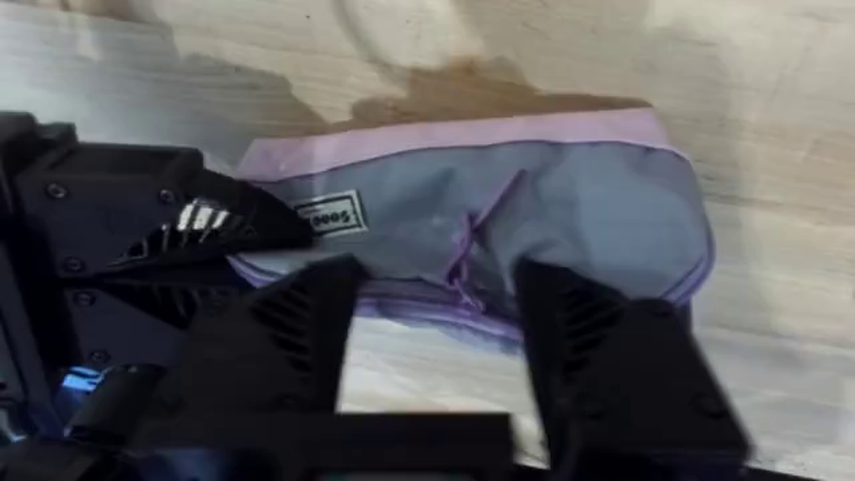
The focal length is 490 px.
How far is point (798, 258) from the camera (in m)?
0.267
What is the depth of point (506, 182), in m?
0.223
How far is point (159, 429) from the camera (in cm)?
10.2
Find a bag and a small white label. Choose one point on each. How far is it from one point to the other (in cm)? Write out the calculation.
Bag: pixel (446, 198), depth: about 22.5 cm
Small white label: pixel (334, 213), depth: about 22.7 cm
Gap in the image plane: about 5.2 cm
Depth gap = 22.7 - 22.5 = 0.2 cm
Distance = sqrt(gap in the image plane^2 + depth gap^2) = sqrt(5.2^2 + 0.2^2) = 5.2 cm
